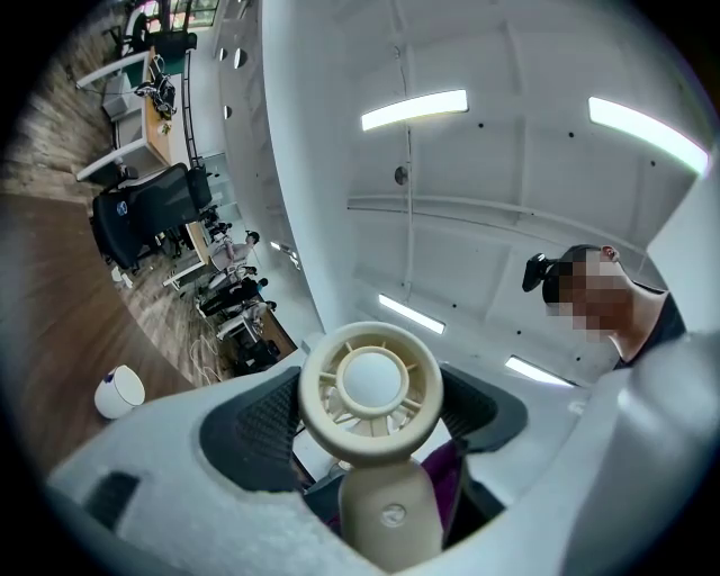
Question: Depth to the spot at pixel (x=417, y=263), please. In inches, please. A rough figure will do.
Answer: Estimated at 114 in.

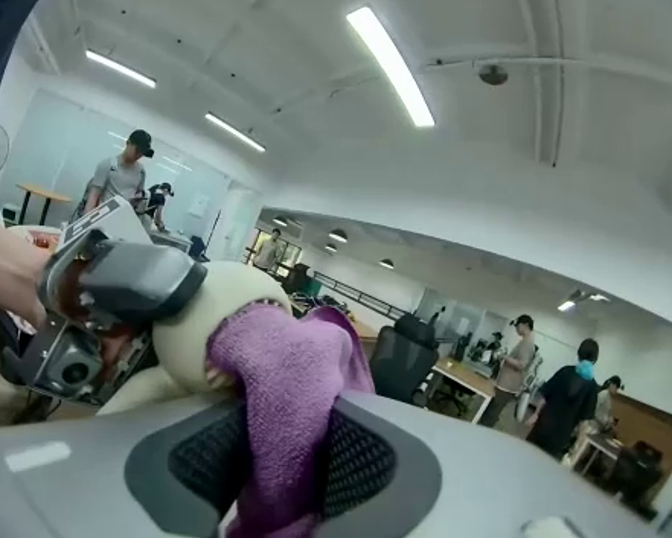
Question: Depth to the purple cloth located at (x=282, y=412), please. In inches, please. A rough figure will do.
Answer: Estimated at 3 in.

